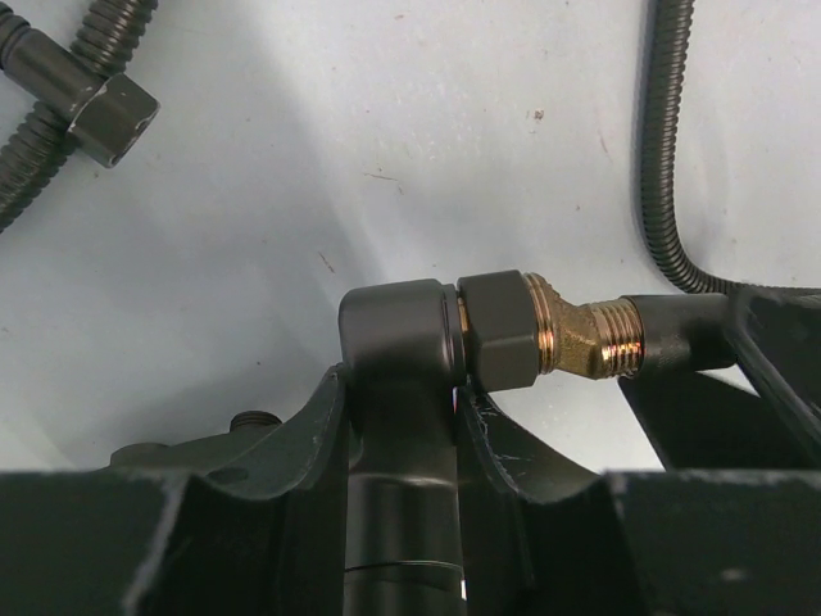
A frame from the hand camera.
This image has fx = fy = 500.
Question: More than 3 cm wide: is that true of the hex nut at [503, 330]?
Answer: no

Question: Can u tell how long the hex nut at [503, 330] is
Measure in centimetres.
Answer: 2.7 cm

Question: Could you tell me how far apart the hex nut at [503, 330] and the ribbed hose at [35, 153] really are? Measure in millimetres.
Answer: 139 mm

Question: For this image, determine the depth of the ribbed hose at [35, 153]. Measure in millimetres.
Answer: 140 mm

